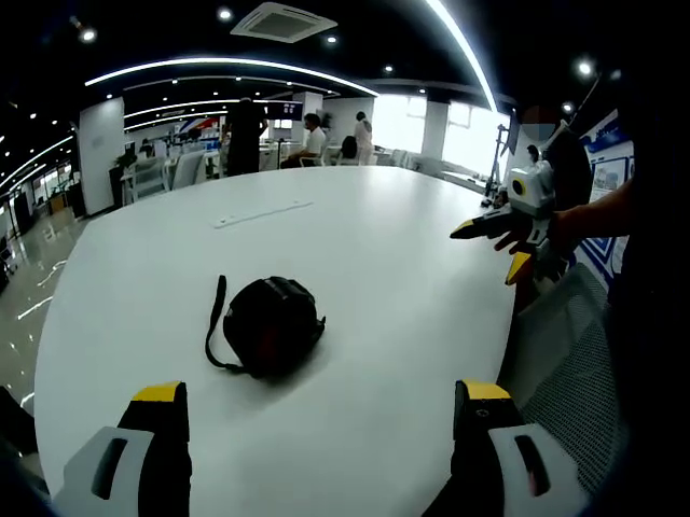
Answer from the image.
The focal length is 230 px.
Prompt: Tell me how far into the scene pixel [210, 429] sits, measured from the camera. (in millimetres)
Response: 144 millimetres

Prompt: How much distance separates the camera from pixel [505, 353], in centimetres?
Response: 24.8 centimetres

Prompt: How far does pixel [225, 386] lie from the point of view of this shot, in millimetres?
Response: 185 millimetres

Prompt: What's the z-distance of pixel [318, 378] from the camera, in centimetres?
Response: 20.8 centimetres

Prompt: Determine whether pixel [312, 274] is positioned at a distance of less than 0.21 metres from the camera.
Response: Nope

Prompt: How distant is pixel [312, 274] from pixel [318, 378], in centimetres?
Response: 18.0 centimetres

